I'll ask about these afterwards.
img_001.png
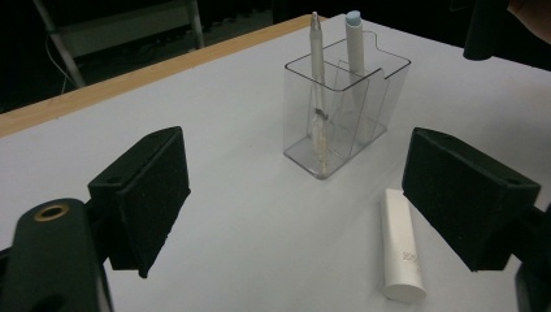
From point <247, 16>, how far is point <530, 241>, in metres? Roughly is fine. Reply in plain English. The straight-line distance between point <247, 16> and point <530, 241> is 2.91m.
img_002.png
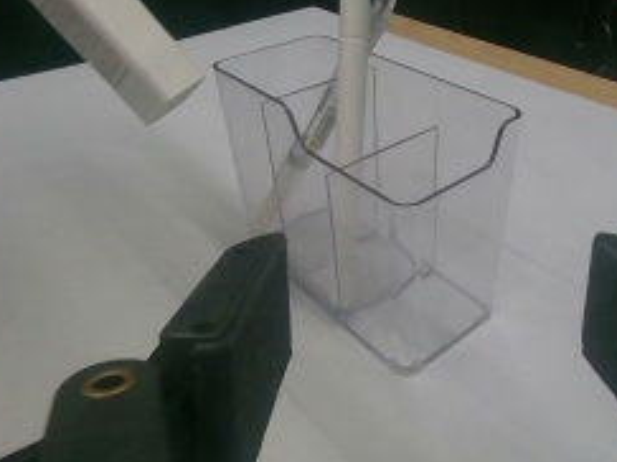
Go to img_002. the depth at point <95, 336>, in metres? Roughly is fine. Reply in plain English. Point <95, 336> lies at roughly 0.27m from the camera.
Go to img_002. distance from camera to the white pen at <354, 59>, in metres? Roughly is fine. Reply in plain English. The estimated depth of the white pen at <354, 59> from the camera is 0.24m.
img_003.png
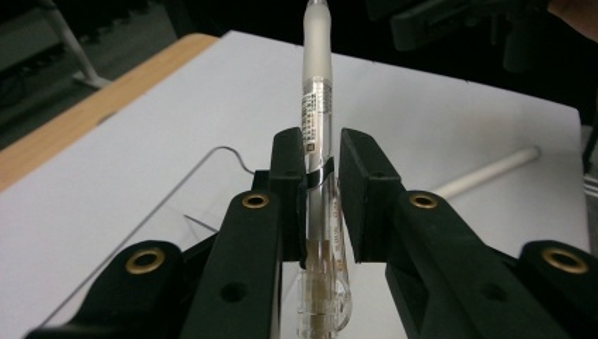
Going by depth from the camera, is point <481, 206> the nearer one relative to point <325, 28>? No
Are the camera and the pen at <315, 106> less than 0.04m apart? No
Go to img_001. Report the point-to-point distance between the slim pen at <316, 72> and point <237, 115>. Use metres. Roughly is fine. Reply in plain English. The straight-line distance between the slim pen at <316, 72> and point <237, 115> is 0.14m.
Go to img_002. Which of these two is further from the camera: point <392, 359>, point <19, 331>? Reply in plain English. As for point <392, 359> and point <19, 331>, the farther away is point <19, 331>.
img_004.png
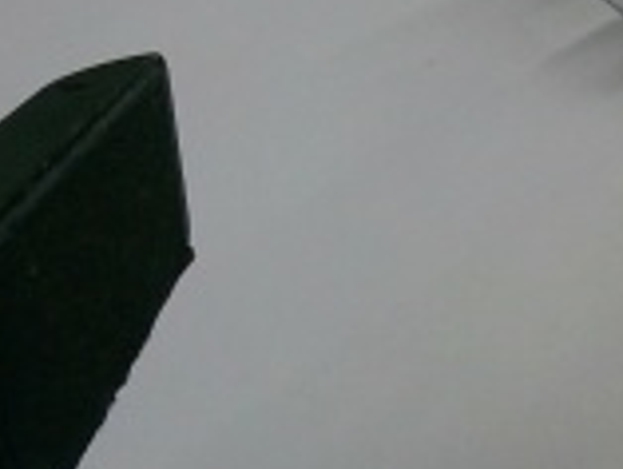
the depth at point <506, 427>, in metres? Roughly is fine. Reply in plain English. The distance between the camera and point <506, 427> comes out to 0.22m.
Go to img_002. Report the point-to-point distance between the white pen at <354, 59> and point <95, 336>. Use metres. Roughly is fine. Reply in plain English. Measured point to point, the white pen at <354, 59> and point <95, 336> are 0.17m apart.
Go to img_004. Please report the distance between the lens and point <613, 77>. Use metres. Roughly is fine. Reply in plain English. Point <613, 77> lies at roughly 0.31m from the camera.
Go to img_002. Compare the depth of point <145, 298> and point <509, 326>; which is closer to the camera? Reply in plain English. Looking at point <145, 298> and point <509, 326>, what sits nearer the lens is point <509, 326>.
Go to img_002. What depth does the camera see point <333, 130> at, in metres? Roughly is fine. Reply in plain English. Relative to the camera, point <333, 130> sits at a depth of 0.26m.
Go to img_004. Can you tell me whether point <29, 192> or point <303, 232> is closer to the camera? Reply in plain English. From the camera's viewpoint, the closer of point <29, 192> and point <303, 232> is point <29, 192>.
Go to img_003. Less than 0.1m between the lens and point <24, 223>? No
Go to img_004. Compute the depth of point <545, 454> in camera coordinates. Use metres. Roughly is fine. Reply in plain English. In camera coordinates, point <545, 454> has a depth of 0.22m.
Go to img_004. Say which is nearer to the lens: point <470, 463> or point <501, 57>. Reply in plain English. Between point <470, 463> and point <501, 57>, the lens is nearest to point <470, 463>.
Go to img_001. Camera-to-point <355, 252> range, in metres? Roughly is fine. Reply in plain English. The distance from the camera to point <355, 252> is 0.23m.
